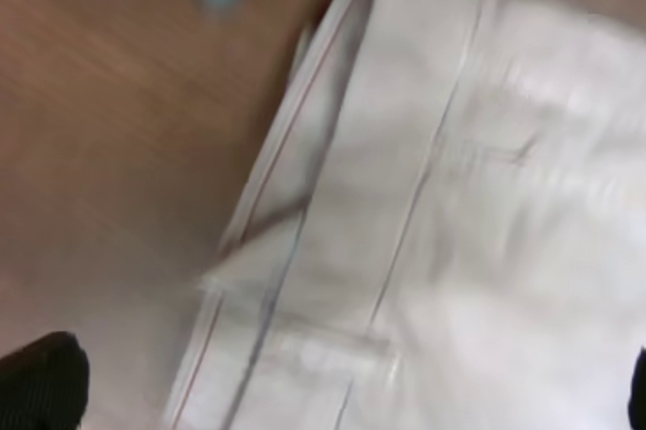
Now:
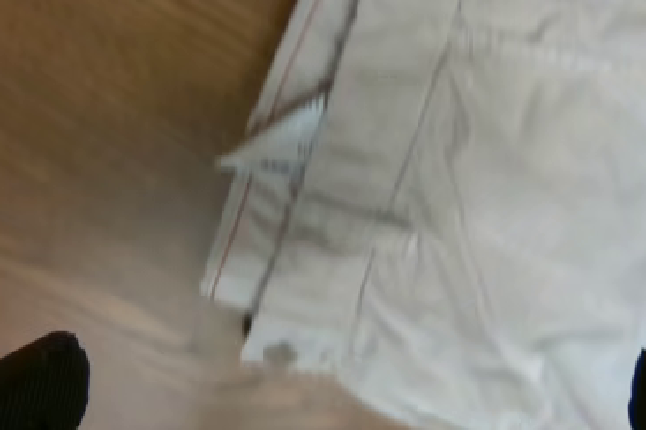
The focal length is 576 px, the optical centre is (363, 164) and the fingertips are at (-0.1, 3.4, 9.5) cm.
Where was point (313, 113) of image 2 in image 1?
[289, 232]
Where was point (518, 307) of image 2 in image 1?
out of view
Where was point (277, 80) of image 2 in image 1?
[253, 194]
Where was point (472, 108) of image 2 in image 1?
[455, 227]
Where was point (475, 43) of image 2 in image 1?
[458, 162]
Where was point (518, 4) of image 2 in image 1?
[502, 123]
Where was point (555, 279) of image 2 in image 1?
[542, 408]
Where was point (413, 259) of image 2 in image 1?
[394, 389]
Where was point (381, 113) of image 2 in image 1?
[360, 232]
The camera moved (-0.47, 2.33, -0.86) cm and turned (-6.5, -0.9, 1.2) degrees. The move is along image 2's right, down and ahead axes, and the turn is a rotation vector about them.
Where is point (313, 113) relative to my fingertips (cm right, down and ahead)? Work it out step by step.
Same point in image 1: (289, 232)
Lens distortion: small
Without the rotation = (289, 232) rotated by (6.5, 0.9, -1.2) degrees = (299, 168)
Disparity in y = 168 − 113 = 55 px
Pixels from centre = 168 − 164 = 4 px
Depth = (focal length × move down − pixels from centre × move ahead) / disparity = (576 × 2.33 − 4 × (-0.86)) / 55 = (1342.08 − (-3.44)) / 55 = 1345.52 / 55 = 24.5 cm
Right of the camera = (x − centre x) × depth / focal length = (313 − 363) × 24.5 / 576 = -2.1 cm
Down from the camera = (y − centre y) × depth / focal length = (113 − 164) × 24.5 / 576 = -2.2 cm
From the fingertips = (right, down, depth) − fingertips = (-2.1, -2.2, 24.5) − (-0.1, 3.4, 9.5) = (-2.0, -5.6, 15.0) cm
Between the fingers? no
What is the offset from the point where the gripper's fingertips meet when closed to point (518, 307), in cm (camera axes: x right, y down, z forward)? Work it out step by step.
Same point in image 1: out of view, so can't triangulate
Estimated depth ≈ 26.9 cm
Right of the camera = (x − centre x) × depth / focal length = (518 − 363) × 26.9 / 576 = 7.2 cm
Down from the camera = (y − centre y) × depth / focal length = (307 − 164) × 26.9 / 576 = 6.7 cm
From the fingertips = (right, down, depth) − fingertips = (7.2, 6.7, 26.9) − (-0.1, 3.4, 9.5) = (7.3, 3.3, 17.4) cm
Between the fingers? no
